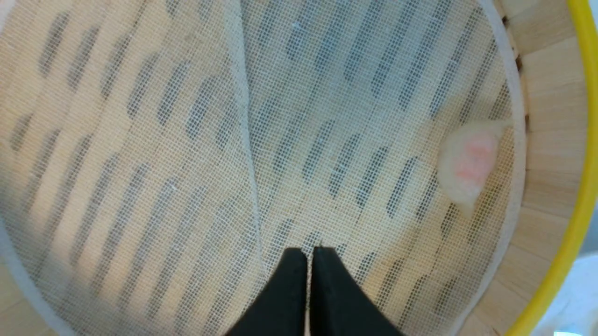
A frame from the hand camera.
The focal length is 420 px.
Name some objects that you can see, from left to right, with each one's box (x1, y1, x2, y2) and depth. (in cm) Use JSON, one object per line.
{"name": "beige mesh steamer liner", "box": [0, 0, 526, 335], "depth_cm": 19.1}
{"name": "bamboo steamer basket", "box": [0, 0, 598, 335], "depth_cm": 16.4}
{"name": "translucent dumpling", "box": [438, 120, 511, 218], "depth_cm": 18.4}

